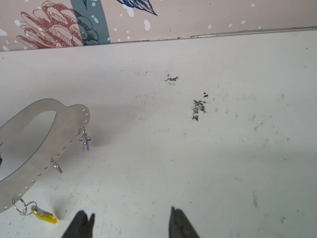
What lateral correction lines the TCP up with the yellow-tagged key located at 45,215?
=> It's 0.119 metres to the left.
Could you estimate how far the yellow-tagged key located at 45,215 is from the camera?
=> Depth: 0.308 metres.
